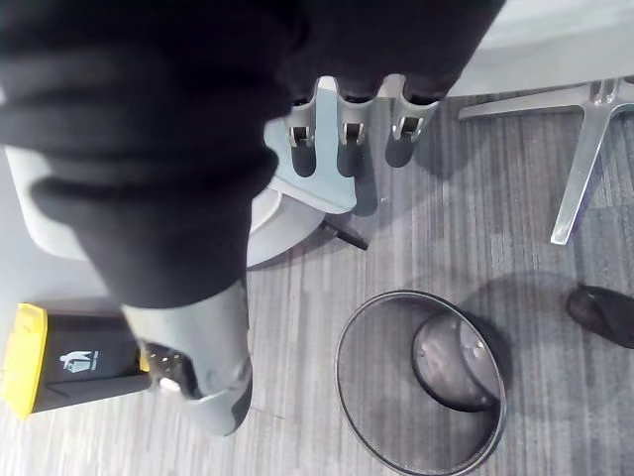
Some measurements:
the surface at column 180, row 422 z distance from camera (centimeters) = 108.5
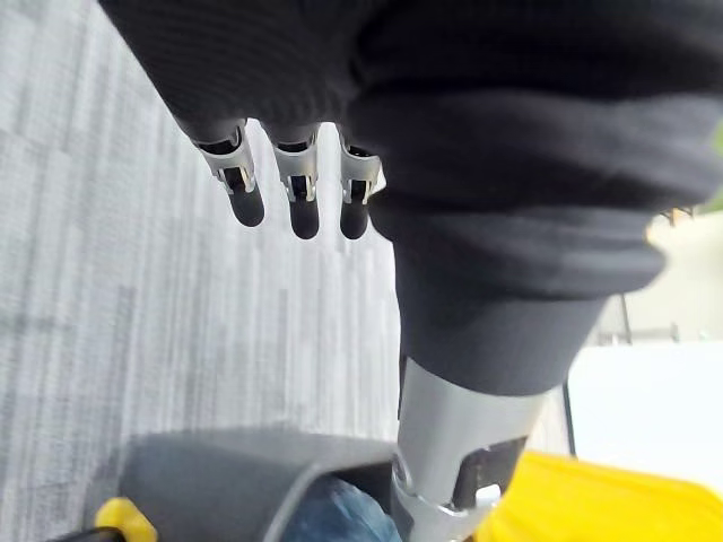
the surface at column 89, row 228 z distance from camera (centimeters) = 51.0
